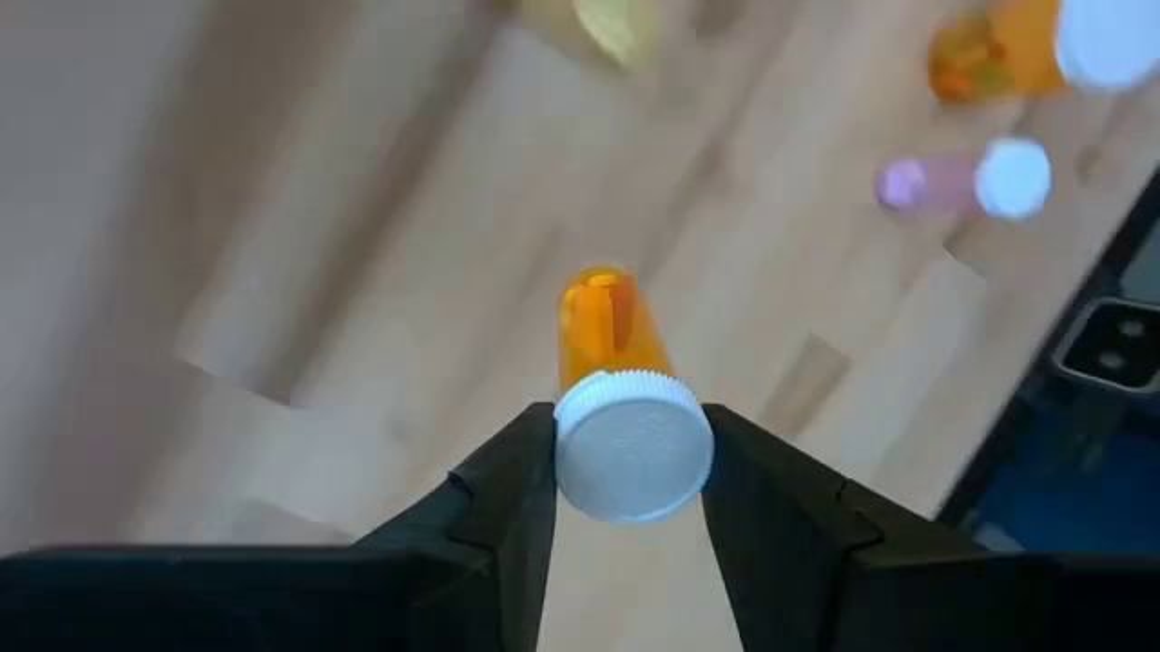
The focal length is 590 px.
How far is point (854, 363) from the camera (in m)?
0.289
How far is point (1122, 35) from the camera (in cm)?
20.8
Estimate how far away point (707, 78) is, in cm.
23.9
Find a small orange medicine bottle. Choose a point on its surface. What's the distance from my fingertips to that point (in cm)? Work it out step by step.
Where the fingertips would meet: pixel (637, 433), depth: about 11.0 cm
Small orange medicine bottle: pixel (635, 433), depth: about 9.6 cm
Ahead = object depth - fingertip depth = 9.6 - 11.0 = -1.4 cm
Right of the fingertips: about -0.2 cm
Down from the fingertips: about -0.2 cm
Distance = sqrt(ahead^2 + right^2 + down^2) = sqrt((-1.4)^2 + (-0.2)^2 + (-0.2)^2) = 1.4 cm
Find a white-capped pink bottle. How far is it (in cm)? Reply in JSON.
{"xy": [997, 183], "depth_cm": 21.4}
